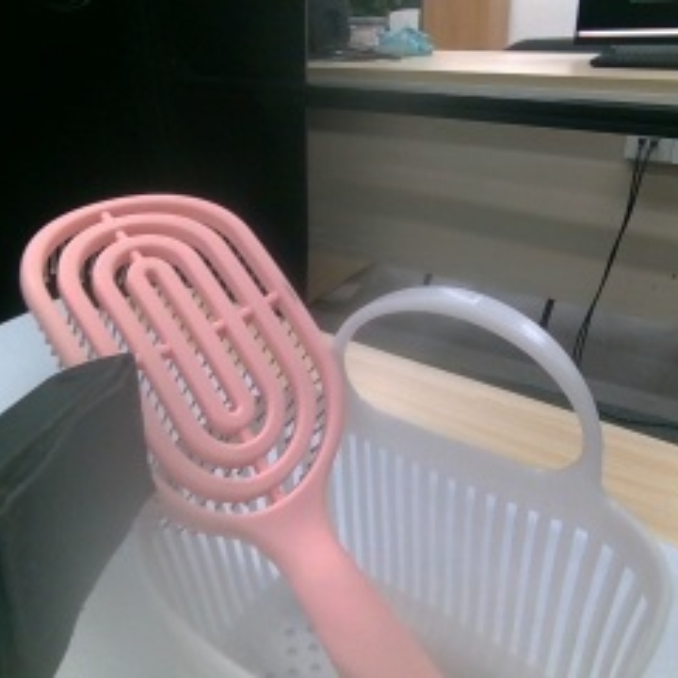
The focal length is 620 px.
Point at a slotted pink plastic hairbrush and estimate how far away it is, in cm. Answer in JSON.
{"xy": [162, 275], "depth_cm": 19.0}
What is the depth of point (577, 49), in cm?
166.8
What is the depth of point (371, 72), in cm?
138.2
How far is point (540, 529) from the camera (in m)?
0.178
